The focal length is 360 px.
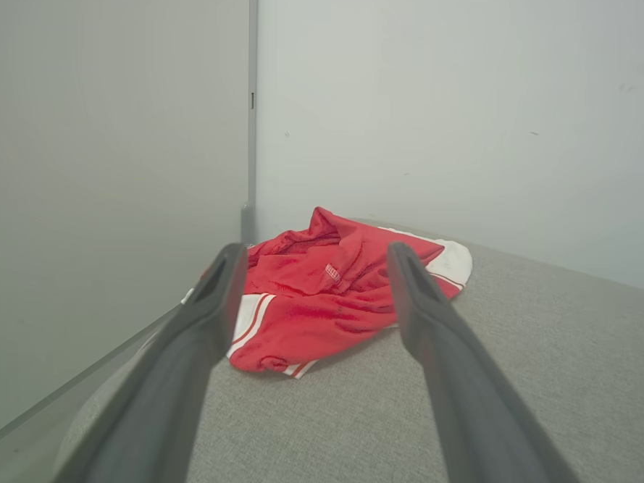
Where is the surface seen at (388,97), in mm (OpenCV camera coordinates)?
(131, -288, 694)

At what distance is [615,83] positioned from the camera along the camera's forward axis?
0.519m

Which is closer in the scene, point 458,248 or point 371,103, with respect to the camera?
point 458,248

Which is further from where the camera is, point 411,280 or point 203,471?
point 203,471

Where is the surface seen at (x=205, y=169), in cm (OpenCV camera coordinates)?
(-25.7, -15.8, 77.8)

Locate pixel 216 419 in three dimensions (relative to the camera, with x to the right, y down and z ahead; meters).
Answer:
(-0.078, 0.131, 0.265)

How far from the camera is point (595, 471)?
0.229 meters

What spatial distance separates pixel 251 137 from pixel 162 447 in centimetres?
88.4

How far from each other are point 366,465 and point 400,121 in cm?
61.8

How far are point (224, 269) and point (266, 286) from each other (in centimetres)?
27.6

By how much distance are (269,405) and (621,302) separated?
417mm

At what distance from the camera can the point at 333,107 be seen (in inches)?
29.88

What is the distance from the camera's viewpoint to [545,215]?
2.082 ft

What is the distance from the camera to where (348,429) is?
25.8 centimetres

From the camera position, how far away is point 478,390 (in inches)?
2.41

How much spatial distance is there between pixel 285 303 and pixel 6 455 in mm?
566

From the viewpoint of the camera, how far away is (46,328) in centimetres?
56.6

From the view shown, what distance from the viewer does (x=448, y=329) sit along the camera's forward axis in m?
0.073

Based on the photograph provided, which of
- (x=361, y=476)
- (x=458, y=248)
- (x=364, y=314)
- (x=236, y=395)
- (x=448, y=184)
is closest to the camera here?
(x=361, y=476)

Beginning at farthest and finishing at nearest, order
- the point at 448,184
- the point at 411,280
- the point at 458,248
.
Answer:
1. the point at 448,184
2. the point at 458,248
3. the point at 411,280

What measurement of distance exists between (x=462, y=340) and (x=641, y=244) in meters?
0.722

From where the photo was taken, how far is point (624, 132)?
535 millimetres

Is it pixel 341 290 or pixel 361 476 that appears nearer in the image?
pixel 361 476
